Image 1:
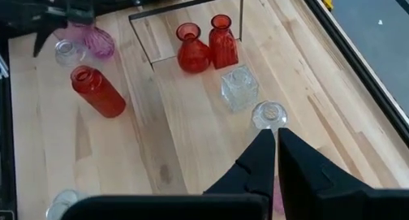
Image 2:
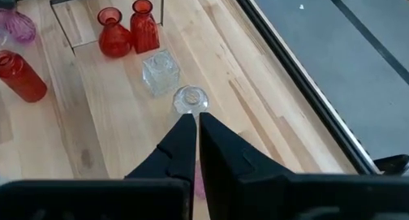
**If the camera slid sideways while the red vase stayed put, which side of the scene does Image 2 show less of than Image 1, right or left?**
left

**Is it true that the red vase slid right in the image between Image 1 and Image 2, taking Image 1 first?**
no

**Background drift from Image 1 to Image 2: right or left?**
left

